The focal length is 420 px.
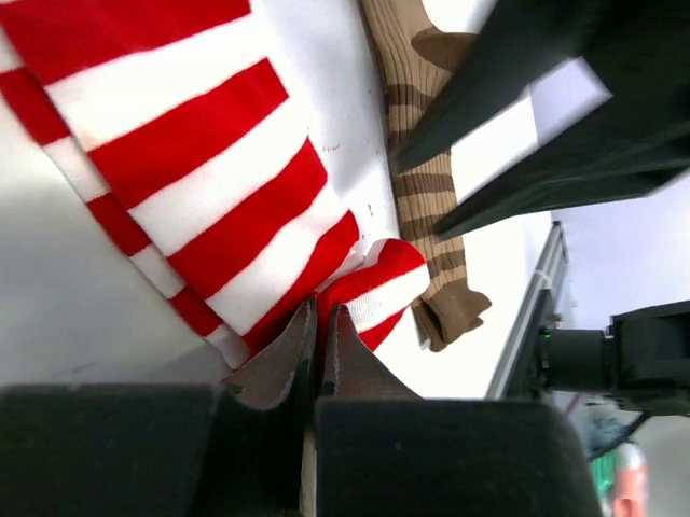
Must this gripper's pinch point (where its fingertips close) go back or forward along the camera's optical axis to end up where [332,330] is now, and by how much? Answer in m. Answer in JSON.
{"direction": "back", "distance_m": 0.036}

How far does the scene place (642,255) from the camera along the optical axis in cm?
61.3

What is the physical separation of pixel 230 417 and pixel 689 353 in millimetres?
416

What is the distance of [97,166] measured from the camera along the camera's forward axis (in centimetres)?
10.2

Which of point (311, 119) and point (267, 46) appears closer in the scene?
point (267, 46)

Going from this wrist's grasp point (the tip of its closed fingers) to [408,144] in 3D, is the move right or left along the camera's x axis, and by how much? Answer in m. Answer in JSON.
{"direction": "right", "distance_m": 0.028}

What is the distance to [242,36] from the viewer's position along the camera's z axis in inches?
5.51

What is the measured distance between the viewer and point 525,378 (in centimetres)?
38.2

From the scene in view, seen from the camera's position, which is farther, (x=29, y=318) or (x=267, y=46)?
(x=267, y=46)

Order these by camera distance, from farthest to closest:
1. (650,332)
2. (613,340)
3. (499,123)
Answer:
(499,123)
(613,340)
(650,332)

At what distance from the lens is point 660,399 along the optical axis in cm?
34.6

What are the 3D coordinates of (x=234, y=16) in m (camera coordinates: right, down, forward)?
(-0.036, -0.080, 0.137)

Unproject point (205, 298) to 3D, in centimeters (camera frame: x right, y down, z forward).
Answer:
(-4.0, 1.1, 12.1)

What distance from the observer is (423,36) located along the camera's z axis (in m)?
0.25

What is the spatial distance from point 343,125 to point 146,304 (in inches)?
4.89

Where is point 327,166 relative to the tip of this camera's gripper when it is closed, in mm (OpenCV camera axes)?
(-1, -59, 36)

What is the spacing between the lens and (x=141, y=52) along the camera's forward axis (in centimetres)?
11.1

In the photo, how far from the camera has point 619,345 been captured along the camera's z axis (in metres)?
0.38

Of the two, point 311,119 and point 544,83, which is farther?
point 544,83

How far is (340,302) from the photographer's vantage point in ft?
0.49

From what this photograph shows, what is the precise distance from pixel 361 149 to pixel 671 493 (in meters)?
0.80

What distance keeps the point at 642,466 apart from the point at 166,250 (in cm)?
82.2

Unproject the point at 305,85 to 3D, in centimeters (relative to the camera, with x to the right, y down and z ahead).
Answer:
(-1.6, -7.4, 17.7)

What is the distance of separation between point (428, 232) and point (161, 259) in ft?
0.51

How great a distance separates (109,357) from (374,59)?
0.642 ft

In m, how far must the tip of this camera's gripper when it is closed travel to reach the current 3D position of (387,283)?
0.03

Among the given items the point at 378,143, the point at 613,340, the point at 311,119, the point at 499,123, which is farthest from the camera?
the point at 499,123
